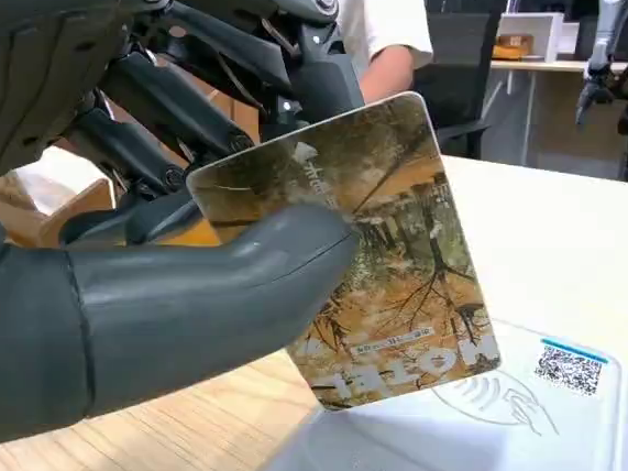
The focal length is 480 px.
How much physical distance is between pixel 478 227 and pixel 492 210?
1.76 inches

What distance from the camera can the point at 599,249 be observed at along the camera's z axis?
0.328 m

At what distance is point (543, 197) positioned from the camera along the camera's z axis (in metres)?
0.431

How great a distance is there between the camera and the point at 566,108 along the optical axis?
2382 millimetres

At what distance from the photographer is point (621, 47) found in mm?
1806

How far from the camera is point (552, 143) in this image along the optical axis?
2502 mm

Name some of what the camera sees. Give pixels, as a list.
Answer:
- card (378, 264)
- sensor (500, 428)

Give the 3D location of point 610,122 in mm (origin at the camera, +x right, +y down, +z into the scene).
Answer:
(1402, -533, 2258)

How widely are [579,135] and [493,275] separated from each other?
8.156ft

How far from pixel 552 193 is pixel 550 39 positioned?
2.510 meters

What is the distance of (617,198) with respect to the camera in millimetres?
432

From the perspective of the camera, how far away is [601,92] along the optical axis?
1.816 m

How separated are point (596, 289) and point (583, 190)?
0.679 ft

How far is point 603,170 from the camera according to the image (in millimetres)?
2387

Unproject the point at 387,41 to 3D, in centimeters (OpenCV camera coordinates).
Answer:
(11.2, -29.6, 72.5)
